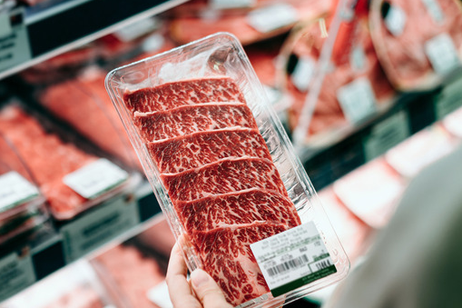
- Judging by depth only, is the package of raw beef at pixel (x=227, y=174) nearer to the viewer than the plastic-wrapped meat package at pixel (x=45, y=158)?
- Yes.
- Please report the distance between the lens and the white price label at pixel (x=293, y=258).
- ~72.9 centimeters.
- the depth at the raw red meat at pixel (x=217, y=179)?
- ~77.6 centimeters.
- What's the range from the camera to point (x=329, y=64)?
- ~123.1 centimeters.
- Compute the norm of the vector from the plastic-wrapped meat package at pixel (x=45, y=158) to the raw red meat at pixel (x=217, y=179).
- ~34.4 centimeters.
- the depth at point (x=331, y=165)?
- ~121.4 centimeters.
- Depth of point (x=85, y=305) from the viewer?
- ~119.0 centimeters.
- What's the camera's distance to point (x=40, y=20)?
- ~82.3 centimeters.
